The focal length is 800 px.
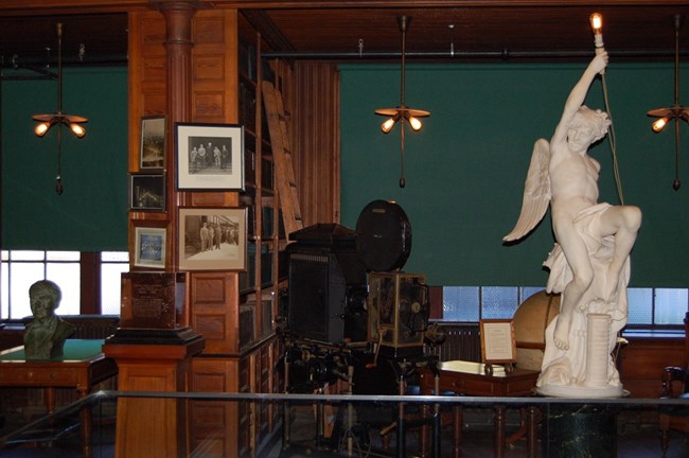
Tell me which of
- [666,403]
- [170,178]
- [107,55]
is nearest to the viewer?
[666,403]

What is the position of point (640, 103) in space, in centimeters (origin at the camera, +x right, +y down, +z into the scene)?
(291, -124, 785)

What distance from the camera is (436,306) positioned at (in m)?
8.32

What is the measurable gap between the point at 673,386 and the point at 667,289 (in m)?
1.17

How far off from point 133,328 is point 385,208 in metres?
1.94

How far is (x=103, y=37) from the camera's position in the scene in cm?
734

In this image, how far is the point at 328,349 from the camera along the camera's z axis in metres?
6.02

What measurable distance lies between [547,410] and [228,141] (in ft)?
10.5

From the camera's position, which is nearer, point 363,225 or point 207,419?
point 207,419

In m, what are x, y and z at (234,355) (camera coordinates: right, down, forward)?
(-0.80, 0.93, 5.84)

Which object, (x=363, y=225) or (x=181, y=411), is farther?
(x=363, y=225)

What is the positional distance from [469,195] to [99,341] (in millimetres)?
3755

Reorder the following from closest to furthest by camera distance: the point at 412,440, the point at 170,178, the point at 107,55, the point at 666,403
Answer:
1. the point at 666,403
2. the point at 412,440
3. the point at 170,178
4. the point at 107,55

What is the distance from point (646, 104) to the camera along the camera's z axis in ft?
25.7

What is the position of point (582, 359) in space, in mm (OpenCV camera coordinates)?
(1551, 853, 5199)

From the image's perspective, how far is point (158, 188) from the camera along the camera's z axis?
570 centimetres

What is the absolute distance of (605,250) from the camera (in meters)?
5.21

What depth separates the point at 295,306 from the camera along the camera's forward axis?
638cm

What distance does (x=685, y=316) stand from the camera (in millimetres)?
7676

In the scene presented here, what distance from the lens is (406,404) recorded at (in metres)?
3.73

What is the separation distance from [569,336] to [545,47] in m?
3.46

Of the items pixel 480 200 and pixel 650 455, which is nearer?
pixel 650 455

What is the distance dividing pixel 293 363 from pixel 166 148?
191 centimetres
